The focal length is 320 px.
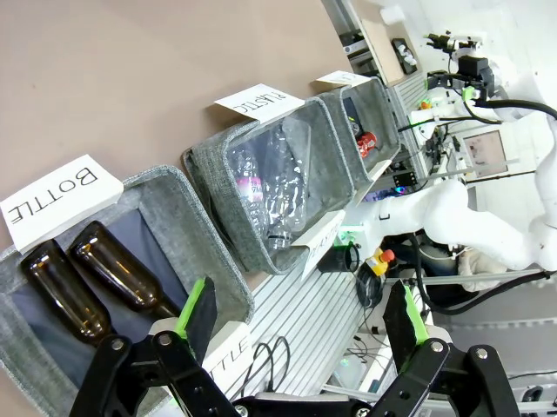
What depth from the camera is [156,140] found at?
1.413 feet

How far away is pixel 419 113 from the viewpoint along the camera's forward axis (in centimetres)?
174.8

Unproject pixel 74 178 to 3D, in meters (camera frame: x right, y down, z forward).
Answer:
(-0.226, -0.038, 0.298)

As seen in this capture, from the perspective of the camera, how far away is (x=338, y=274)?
0.977 meters

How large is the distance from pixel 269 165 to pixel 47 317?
448mm

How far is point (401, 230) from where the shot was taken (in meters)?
0.874

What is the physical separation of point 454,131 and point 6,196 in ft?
9.242

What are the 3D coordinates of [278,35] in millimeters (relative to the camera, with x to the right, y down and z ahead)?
(-1, -422, 667)

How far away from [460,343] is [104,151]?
318.3 centimetres

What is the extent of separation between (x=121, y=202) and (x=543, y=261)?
3.014 feet

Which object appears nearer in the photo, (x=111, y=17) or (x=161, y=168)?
(x=161, y=168)

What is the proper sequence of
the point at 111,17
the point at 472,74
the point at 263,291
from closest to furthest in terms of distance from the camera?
the point at 111,17 < the point at 472,74 < the point at 263,291

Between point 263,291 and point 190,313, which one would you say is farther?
point 263,291

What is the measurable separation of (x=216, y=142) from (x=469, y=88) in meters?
0.522

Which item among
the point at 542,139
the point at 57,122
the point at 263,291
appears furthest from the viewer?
the point at 542,139

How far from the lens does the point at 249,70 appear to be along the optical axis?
0.586 metres

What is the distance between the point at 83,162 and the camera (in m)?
0.322

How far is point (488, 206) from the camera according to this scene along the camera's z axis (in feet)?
9.236

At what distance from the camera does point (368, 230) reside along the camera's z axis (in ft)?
3.013

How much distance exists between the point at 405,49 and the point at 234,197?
6.968 ft

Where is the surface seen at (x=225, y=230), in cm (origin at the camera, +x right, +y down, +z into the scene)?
(-7.9, 2.6, 47.2)

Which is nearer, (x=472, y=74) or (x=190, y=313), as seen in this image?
(x=190, y=313)

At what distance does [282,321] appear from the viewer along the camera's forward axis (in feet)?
2.513
